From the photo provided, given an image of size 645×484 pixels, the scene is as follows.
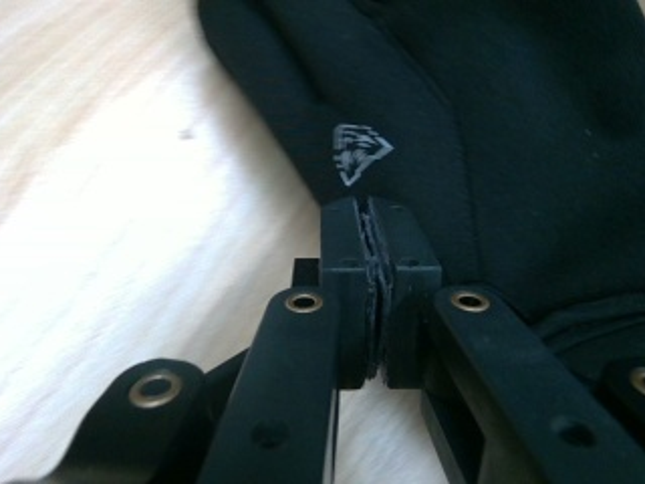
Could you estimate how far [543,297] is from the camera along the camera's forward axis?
0.407 feet

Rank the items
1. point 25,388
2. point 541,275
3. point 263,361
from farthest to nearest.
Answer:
point 541,275 → point 25,388 → point 263,361

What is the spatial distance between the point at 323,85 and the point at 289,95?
0.47 inches

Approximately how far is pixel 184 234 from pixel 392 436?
0.080 m

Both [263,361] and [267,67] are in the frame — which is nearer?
[263,361]

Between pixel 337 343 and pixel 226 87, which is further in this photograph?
pixel 226 87

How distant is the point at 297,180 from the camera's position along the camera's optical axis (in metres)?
0.136

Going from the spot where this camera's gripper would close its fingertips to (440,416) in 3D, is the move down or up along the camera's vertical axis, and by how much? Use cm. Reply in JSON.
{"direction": "down", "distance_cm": 2.8}

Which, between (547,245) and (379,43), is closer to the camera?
(547,245)

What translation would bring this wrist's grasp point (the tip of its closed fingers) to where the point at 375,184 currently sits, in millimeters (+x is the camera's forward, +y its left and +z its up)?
(13, -3, 18)

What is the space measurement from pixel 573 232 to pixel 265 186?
0.097 m

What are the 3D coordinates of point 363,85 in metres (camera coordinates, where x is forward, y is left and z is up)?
(0.142, -0.014, 0.051)

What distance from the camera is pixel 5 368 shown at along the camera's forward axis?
0.108 meters

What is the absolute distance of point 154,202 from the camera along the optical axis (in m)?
0.131

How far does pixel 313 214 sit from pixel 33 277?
0.255ft

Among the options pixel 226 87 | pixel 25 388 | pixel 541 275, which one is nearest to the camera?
pixel 25 388

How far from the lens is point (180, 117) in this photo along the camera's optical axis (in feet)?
0.472

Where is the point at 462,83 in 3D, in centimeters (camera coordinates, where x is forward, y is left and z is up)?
(15.4, -5.0, 5.6)

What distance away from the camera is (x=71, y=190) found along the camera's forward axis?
0.128 meters

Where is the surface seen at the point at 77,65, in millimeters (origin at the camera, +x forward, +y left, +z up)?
(146, 81, 59)

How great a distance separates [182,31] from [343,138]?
7.8 cm

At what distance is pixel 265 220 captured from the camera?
13.4cm

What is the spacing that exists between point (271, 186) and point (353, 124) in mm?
32

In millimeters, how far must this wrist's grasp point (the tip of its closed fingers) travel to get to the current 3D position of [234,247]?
42

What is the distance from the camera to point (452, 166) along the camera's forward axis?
0.134m

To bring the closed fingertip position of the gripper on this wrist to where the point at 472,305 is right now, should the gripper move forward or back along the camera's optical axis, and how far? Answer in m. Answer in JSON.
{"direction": "back", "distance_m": 0.035}

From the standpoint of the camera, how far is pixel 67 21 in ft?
0.500
